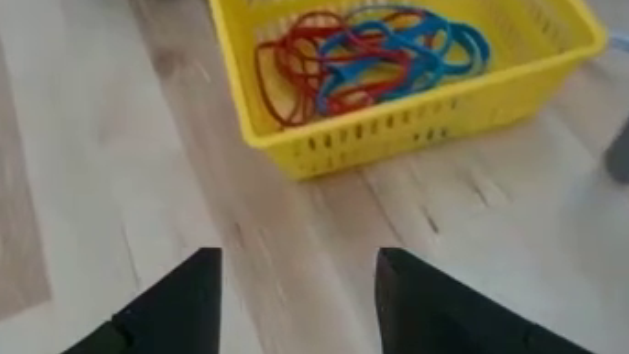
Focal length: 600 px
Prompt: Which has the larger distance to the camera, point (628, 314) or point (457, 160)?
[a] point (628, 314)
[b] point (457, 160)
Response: b

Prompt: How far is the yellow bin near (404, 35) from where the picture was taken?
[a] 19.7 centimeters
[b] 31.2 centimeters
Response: b

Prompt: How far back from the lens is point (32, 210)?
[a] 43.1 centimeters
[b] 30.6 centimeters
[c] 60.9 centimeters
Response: b

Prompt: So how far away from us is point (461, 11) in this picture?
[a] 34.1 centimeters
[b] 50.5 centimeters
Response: a

